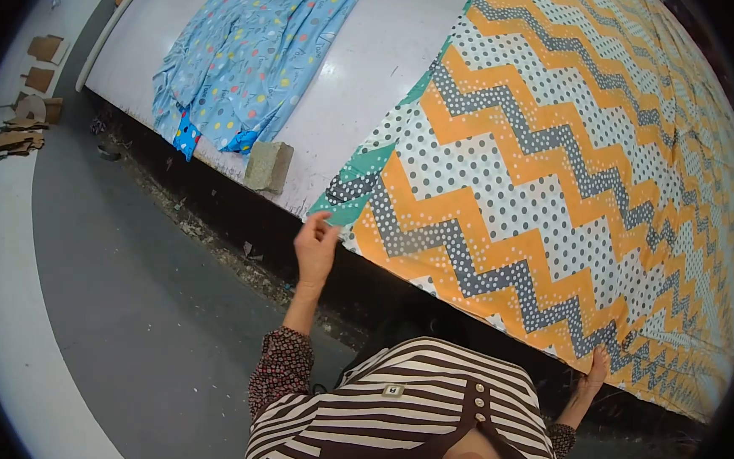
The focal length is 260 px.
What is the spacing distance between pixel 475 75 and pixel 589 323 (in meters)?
0.57

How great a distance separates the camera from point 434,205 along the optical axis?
1.451 ft

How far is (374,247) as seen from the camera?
0.47m

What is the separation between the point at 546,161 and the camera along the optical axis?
0.39 m

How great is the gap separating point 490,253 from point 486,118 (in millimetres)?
249

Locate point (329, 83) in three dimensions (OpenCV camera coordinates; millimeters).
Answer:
(-80, -322, 502)

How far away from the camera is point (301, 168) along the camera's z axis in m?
0.52

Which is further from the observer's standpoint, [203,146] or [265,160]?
[203,146]

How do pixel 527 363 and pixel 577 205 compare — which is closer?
pixel 577 205

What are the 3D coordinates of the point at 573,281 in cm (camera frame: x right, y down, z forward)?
(41.0, 10.1, 38.7)

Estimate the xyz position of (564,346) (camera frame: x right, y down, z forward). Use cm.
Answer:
(41.1, 23.9, 38.1)

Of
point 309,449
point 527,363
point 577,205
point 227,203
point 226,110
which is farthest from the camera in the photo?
point 227,203

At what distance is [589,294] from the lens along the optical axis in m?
0.38

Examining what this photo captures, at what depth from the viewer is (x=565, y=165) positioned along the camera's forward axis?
0.38m

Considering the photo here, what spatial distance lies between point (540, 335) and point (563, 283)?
0.11 m

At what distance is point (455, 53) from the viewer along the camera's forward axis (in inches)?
16.62

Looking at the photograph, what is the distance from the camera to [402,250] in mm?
459

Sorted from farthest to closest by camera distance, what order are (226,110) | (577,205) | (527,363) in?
(527,363)
(226,110)
(577,205)

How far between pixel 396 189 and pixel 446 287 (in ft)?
0.65

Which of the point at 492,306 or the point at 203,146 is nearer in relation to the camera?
the point at 492,306

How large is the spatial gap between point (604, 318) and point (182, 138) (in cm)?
120.2

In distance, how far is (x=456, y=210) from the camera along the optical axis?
436mm

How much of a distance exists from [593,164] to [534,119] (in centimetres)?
16.4
